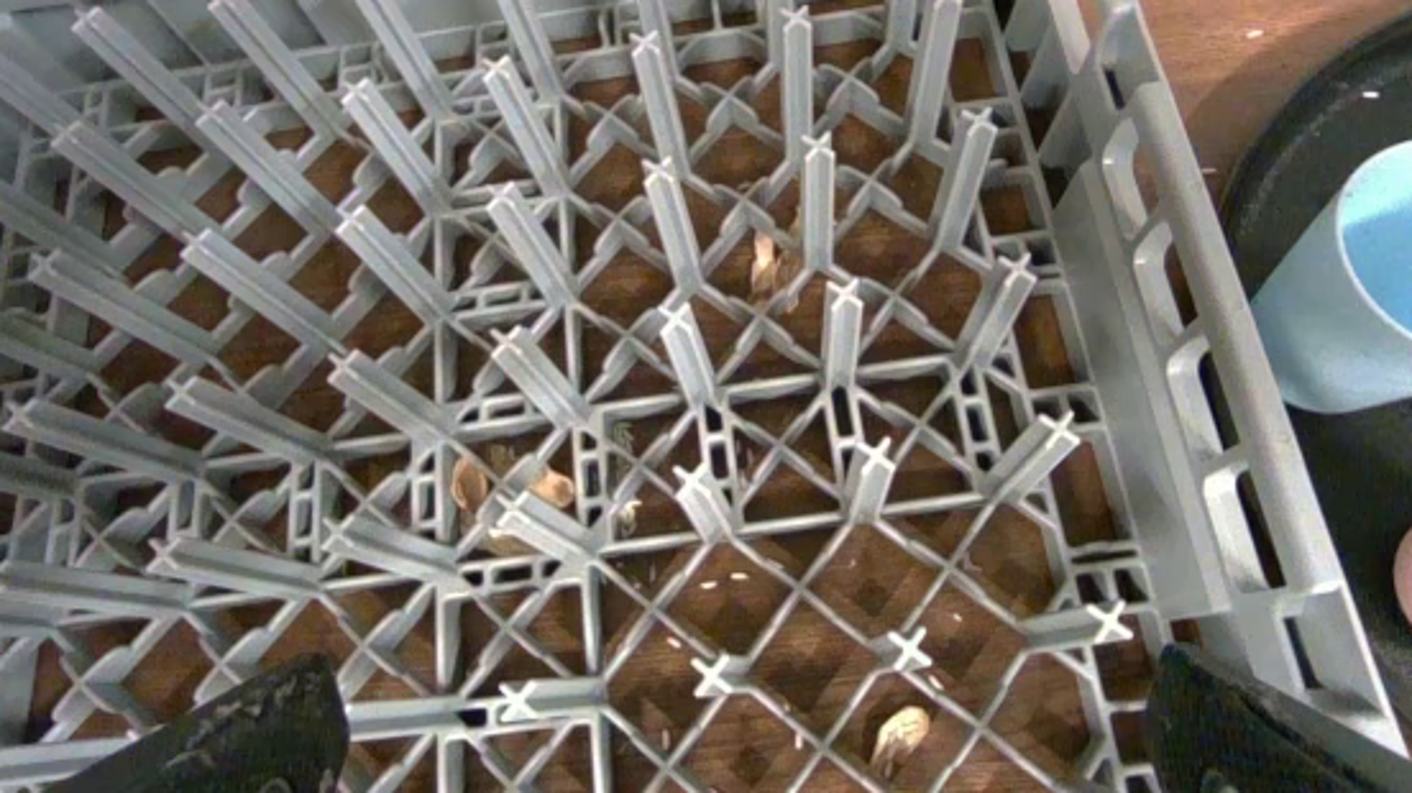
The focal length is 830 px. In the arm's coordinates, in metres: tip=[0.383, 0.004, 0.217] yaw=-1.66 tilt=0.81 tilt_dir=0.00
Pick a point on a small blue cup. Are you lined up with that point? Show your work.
Small blue cup: pixel (1410, 300)
Going straight down, the gripper lands at: (800, 703)
Offset right in the image ≈ 0.224 m
Offset up in the image ≈ 0.140 m
Image right, in the arm's axes = (cos(yaw), sin(yaw)) = (cos(-1.66), sin(-1.66)) = (-0.089, -0.996)
Image up, in the arm's axes = (-sin(yaw), cos(yaw)) = (0.996, -0.089)
Move = offset right × image right + offset up × image up = 0.224 × (-0.089, -0.996) + 0.140 × (0.996, -0.089) = (0.120, -0.236) m
Target = tip + move = (0.383, 0.004) + (0.120, -0.236) = (0.503, -0.232) m
Length of the move = √(0.120² + (-0.236)²) = 0.265 m
Lined up (within 0.02 m)? 0.265 ≥ 0.02, so no
